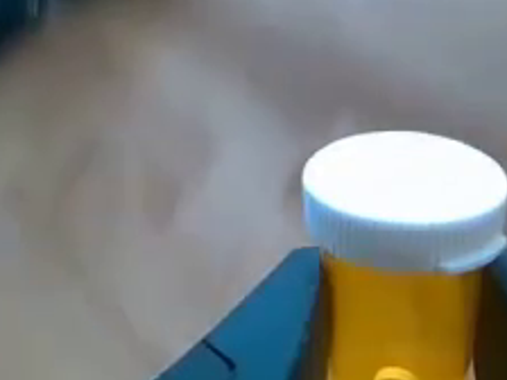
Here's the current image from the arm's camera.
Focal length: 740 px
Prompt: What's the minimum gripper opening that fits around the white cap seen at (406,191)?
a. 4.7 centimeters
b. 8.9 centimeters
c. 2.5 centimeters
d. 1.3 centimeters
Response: c

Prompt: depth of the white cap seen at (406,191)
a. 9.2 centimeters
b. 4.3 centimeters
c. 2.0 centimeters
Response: a

